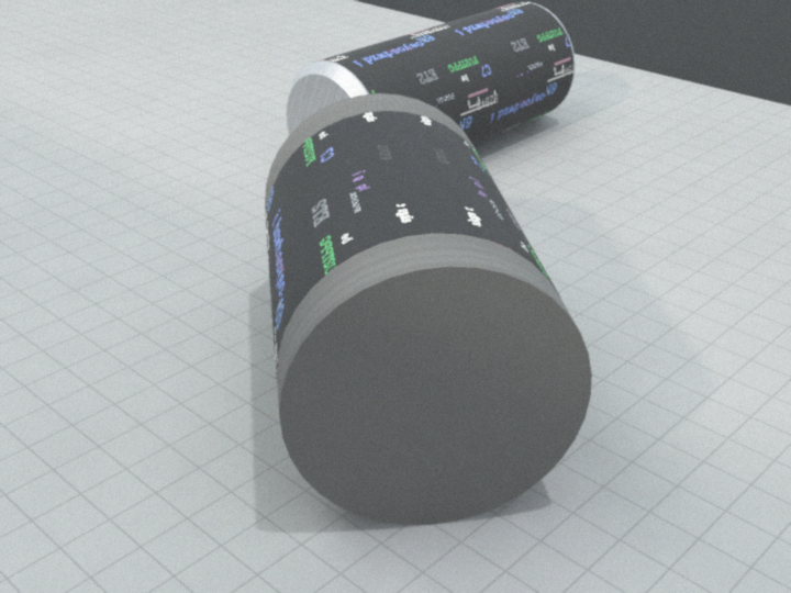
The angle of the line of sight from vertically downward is 60 degrees.
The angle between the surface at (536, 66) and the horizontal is 71 degrees.
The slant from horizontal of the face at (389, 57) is 18 degrees.
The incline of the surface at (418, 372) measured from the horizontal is 90 degrees.
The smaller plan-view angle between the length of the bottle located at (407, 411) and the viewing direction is 8 degrees.
